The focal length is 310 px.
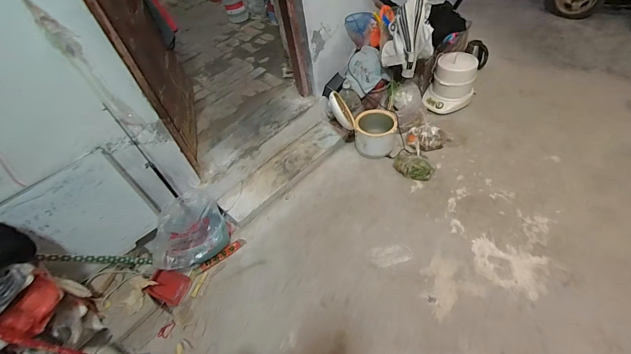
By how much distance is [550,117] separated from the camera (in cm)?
209.5

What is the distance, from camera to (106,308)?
1.53 meters

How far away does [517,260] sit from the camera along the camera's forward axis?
58.82 inches

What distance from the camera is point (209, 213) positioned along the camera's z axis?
5.318 feet

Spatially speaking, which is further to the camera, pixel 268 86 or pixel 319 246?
pixel 268 86

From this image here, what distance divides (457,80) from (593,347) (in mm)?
1598

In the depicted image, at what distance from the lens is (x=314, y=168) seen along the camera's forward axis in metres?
2.06

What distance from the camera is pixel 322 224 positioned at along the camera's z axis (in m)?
1.76

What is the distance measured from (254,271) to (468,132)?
166.3cm

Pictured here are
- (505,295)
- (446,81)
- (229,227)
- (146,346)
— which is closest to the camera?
(505,295)

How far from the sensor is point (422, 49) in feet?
5.90

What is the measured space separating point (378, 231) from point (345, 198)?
0.29 metres

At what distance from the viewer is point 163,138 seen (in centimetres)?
155.1

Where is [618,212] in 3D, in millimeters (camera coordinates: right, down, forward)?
(1686, 199, 1711)

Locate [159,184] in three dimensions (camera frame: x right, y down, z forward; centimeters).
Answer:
(-82.5, 3.9, 162.4)

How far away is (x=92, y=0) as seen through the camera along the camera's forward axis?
3.708 feet

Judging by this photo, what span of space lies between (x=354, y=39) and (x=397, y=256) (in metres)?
1.47

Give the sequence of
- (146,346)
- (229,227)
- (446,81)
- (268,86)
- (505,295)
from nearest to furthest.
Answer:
(505,295) < (146,346) < (229,227) < (446,81) < (268,86)

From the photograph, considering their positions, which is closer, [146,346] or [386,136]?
[146,346]

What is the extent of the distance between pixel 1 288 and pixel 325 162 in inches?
64.11

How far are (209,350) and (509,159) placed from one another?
6.632 feet

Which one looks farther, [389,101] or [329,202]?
[389,101]

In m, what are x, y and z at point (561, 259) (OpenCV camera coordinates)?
(1.225, 0.409, 1.528)
